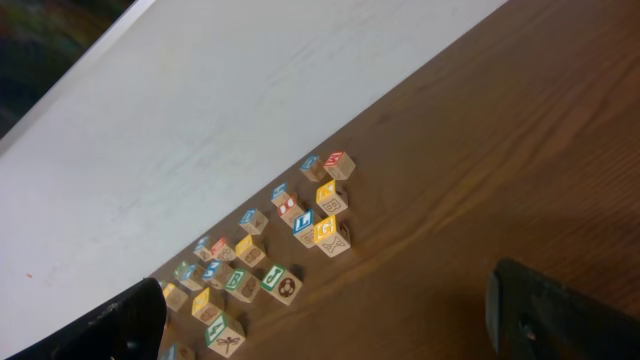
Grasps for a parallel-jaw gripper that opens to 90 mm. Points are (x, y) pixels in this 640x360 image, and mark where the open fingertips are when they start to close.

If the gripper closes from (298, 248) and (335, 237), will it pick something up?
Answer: No

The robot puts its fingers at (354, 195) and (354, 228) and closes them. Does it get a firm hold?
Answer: No

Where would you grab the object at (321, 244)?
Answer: [[314, 267], [356, 212]]

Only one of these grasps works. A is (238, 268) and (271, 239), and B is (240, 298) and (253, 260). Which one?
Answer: A

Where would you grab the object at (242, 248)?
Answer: [[241, 264], [268, 243]]

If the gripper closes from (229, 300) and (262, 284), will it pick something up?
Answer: Yes

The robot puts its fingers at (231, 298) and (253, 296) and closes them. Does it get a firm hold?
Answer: Yes

